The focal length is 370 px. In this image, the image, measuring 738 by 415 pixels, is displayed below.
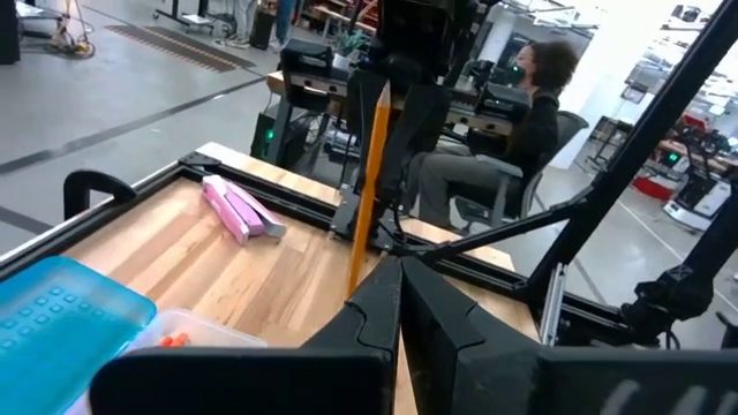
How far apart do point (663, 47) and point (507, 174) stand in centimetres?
411.5

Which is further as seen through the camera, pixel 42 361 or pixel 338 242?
pixel 338 242

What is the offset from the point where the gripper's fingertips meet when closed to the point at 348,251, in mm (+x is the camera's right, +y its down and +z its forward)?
(-53, 60, 604)

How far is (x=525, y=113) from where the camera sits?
28.1 centimetres

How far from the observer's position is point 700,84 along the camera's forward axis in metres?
0.535

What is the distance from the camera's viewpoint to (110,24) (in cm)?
443.0

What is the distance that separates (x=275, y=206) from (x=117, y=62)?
3.877 metres

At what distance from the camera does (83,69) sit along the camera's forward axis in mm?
3168

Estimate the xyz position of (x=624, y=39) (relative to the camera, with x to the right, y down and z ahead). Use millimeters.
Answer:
(2988, -2017, 4357)

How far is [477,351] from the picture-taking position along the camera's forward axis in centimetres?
5.6

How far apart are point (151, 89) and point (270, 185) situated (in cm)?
324.6

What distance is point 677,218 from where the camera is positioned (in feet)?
17.016

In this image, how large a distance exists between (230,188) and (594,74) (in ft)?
16.943

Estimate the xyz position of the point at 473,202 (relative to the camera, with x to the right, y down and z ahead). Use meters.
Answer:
(0.520, -0.042, 1.905)

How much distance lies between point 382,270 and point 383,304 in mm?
20

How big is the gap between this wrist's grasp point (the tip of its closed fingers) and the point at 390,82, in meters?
0.200

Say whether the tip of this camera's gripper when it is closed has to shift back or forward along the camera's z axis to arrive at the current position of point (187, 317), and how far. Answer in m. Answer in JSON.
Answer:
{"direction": "forward", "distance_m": 0.350}

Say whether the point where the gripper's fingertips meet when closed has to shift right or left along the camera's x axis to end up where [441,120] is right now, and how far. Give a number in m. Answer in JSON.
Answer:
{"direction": "right", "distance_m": 0.041}

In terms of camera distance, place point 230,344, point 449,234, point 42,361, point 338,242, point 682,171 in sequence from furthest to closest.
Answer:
point 682,171 → point 449,234 → point 338,242 → point 230,344 → point 42,361

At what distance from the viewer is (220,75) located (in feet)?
14.129

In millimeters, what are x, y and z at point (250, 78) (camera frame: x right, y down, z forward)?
(-1468, -1604, 4531)

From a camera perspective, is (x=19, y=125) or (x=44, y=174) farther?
(x=19, y=125)

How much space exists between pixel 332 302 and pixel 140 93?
3.379 metres

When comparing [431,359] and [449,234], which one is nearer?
[431,359]

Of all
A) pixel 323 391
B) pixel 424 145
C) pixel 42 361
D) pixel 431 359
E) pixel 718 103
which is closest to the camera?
pixel 323 391

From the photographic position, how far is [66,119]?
243.4cm

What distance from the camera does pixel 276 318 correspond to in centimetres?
51.6
